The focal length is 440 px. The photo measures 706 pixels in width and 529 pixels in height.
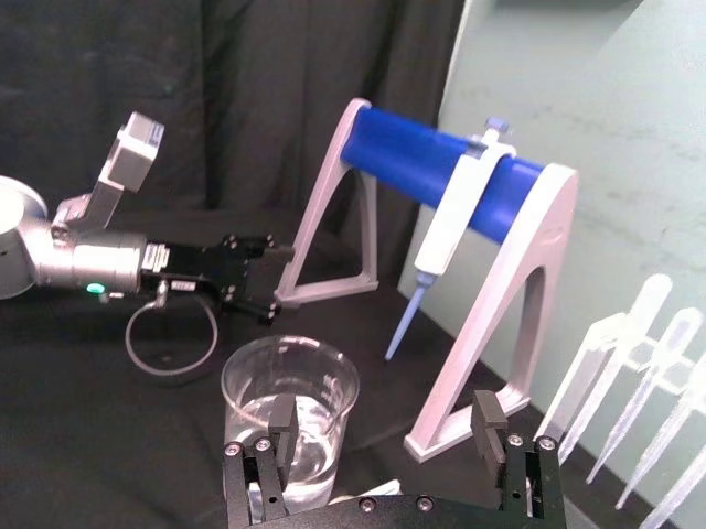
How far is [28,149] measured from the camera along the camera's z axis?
67.8 cm

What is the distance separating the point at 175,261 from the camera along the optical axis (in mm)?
413

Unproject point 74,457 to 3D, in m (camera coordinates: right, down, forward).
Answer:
(-0.224, 0.156, 0.348)

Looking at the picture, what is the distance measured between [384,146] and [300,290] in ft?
0.803

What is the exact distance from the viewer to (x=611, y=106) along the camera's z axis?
0.665m

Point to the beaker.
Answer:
[330,416]

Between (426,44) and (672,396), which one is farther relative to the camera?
(426,44)

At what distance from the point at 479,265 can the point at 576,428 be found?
2.025 feet

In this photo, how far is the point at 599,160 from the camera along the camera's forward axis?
0.690 m

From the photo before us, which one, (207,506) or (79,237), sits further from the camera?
(79,237)

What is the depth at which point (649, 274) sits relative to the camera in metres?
0.648

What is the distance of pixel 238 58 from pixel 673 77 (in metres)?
0.671

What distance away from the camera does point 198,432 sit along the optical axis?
0.389 meters

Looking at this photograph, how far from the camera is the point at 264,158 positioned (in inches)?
34.33

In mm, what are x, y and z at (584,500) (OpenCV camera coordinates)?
(210, 214, 390)

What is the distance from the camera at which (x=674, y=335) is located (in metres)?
0.275

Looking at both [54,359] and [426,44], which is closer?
[54,359]

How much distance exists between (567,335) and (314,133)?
2.037ft
